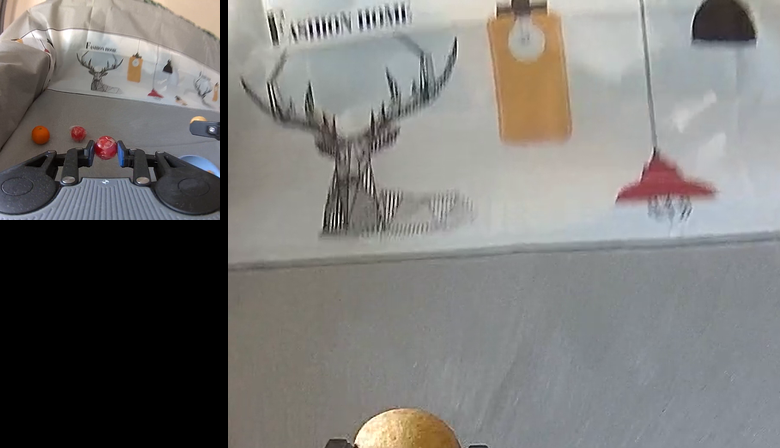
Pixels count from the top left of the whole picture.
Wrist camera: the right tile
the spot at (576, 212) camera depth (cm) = 50
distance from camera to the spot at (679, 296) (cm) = 40
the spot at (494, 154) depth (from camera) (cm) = 54
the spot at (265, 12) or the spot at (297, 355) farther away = spot at (265, 12)
